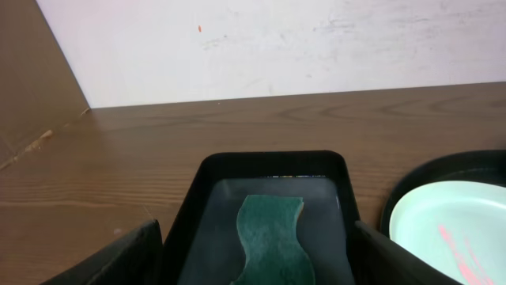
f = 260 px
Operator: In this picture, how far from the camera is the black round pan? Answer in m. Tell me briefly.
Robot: 0.324 metres.
